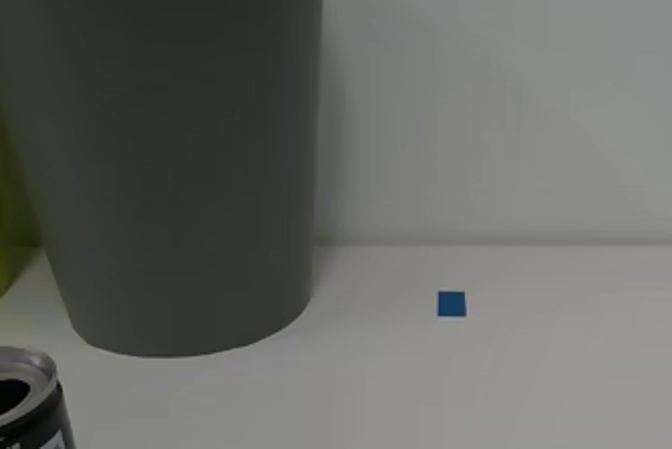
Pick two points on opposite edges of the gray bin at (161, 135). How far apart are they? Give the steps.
Real span ≈ 16.2 cm
Edge pixels: (15, 143), (314, 143)
Span in pixels = 314 - 15 = 299 px
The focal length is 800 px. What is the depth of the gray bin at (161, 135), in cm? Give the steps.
Depth = focal length * real span / span in pixels = 800 * 16.2 / 299 = 43.3 cm
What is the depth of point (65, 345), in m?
0.483
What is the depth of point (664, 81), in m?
0.580
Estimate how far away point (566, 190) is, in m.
0.619
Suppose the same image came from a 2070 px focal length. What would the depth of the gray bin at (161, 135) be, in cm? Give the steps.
Depth = focal length * real span / span in pixels = 2070 * 16.2 / 299 = 112.2 cm
